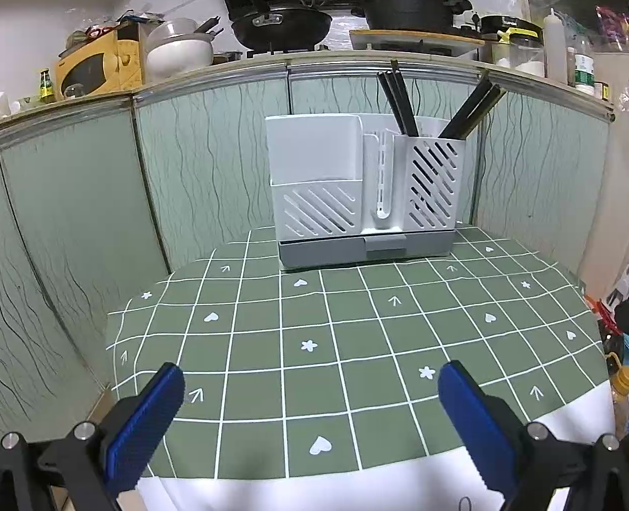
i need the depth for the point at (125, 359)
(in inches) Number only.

10.2

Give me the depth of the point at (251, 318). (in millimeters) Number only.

306

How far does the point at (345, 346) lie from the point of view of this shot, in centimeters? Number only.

26.7

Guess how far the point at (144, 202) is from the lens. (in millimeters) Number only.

811

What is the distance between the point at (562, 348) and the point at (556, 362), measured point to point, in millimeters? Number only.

26

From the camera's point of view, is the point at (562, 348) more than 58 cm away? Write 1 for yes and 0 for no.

0

